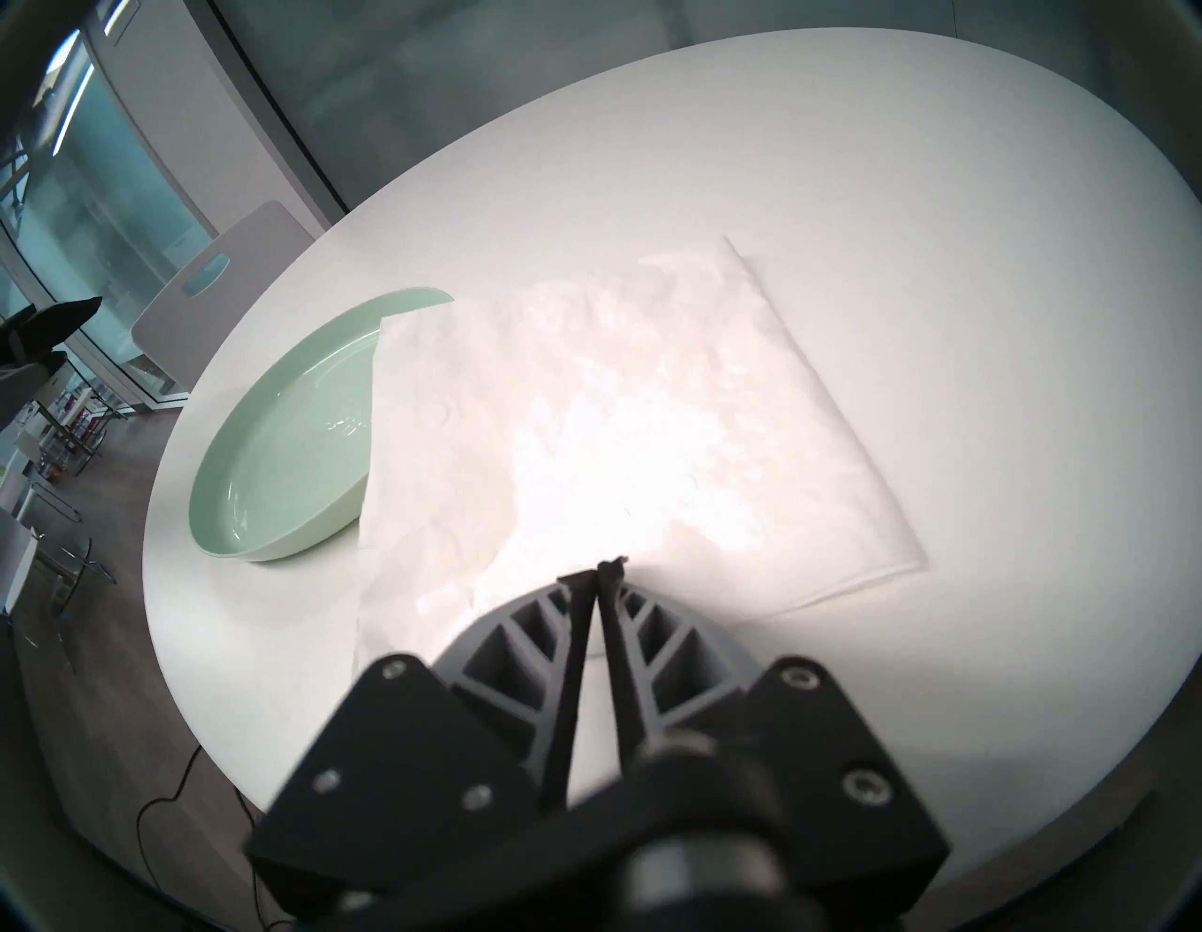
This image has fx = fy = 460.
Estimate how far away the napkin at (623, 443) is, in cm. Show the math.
Actual span ≈ 17.9 cm
Endpoints: (368, 480), (840, 413)
Apparent span = √((840 - 368)² + (480 - 413)²) = 477 px
Distance from the camera = focal length · actual span / apparent span = 460 · 17.9 / 477 = 17.3 cm
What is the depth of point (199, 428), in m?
0.344
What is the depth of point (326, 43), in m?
0.783
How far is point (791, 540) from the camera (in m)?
0.126
